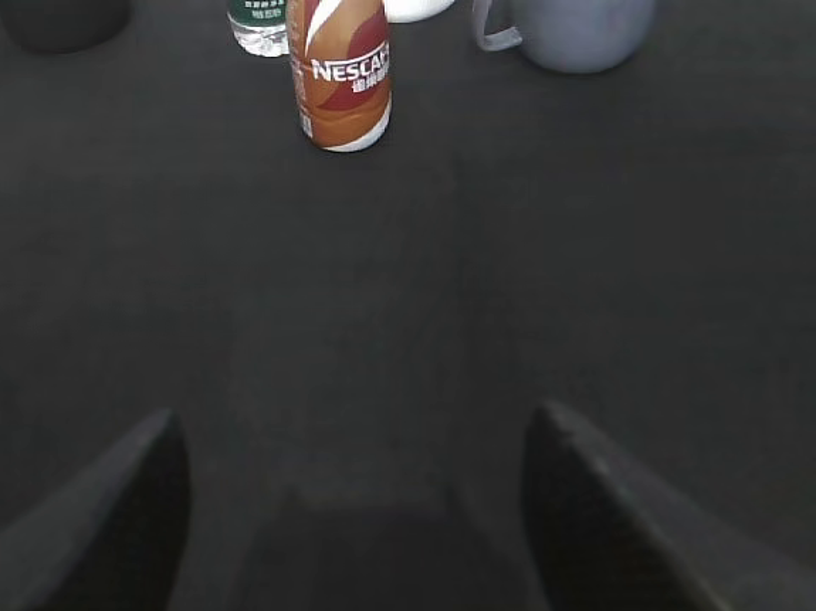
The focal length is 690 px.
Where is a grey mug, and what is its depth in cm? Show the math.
Location: (576, 30)
Opposite edges: (474, 36), (644, 36)
Span in the image = 644 - 474 = 170 px
True span ≈ 9.8 cm
Depth = focal length * true span / span in the image = 690 * 9.8 / 170 = 39.8 cm
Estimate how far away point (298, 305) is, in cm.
33.8
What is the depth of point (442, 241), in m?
0.352
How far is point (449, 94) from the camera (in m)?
0.419
